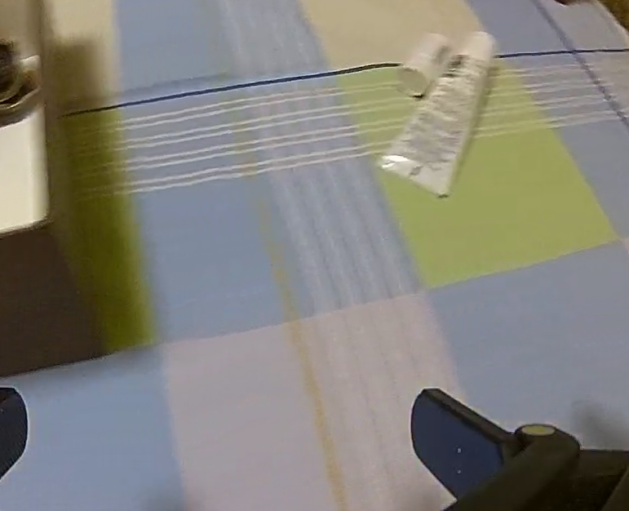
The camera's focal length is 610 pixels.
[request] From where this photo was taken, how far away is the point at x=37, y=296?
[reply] about 0.216 metres
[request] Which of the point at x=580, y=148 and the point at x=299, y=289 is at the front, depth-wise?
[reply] the point at x=299, y=289
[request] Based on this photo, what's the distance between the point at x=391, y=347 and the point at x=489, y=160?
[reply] about 0.154 metres
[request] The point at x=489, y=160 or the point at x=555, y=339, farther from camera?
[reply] the point at x=489, y=160
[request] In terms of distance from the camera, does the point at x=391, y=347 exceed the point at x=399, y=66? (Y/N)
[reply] N
